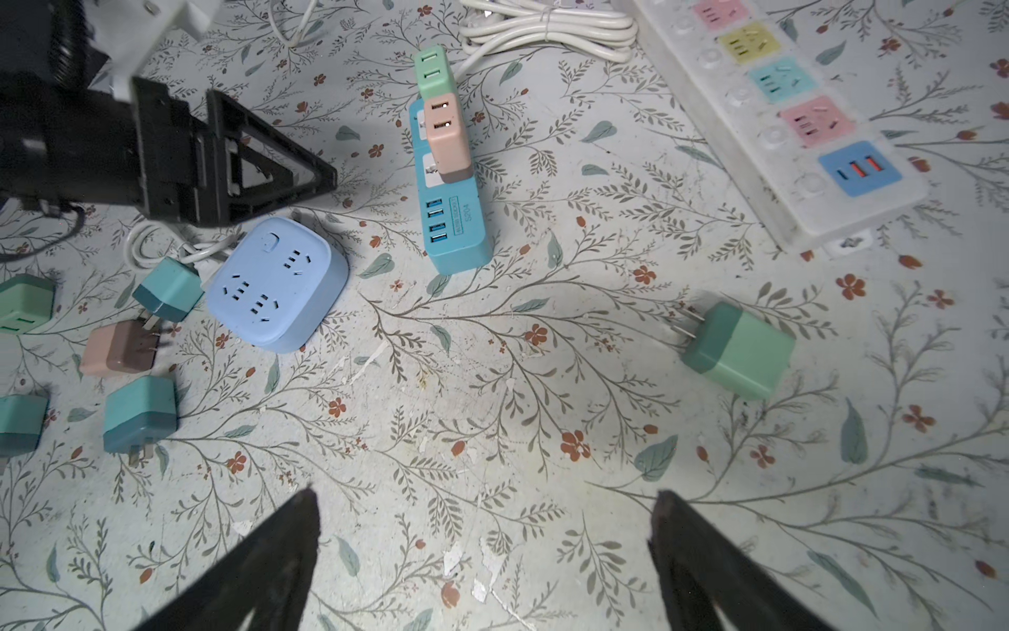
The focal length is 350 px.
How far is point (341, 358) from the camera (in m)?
0.289
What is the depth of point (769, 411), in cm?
21.9
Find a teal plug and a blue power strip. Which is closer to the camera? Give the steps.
Teal plug: at (170, 292), depth ≈ 31.8 cm
Blue power strip: at (453, 231), depth ≈ 27.3 cm
Comparison: 27.3 < 31.8
Answer: blue power strip
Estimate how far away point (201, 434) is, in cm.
29.1
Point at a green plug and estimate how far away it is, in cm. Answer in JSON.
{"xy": [737, 351], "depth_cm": 21.0}
